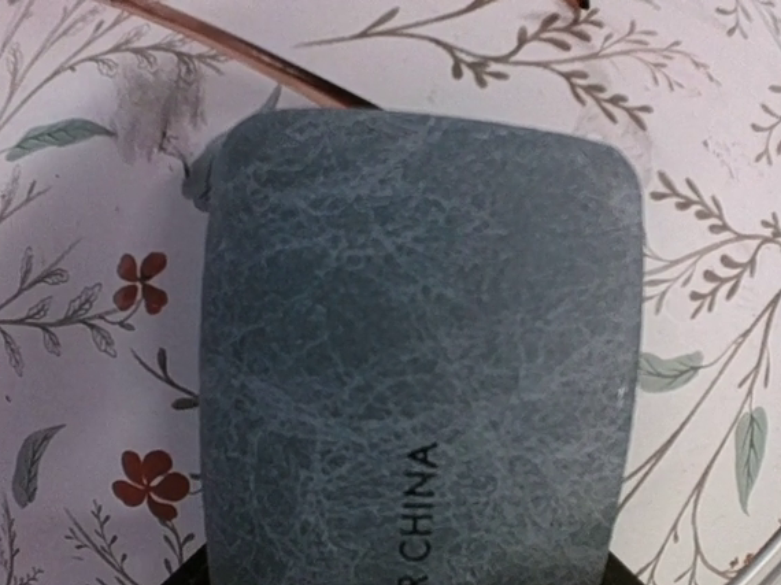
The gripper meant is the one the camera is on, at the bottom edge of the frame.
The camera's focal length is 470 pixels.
move needed by the fingertips to reach the oblong blue-grey case near (x=424, y=280), gripper frame
Roughly is fine.
Answer: right: 0 cm / up: 7 cm / back: 1 cm
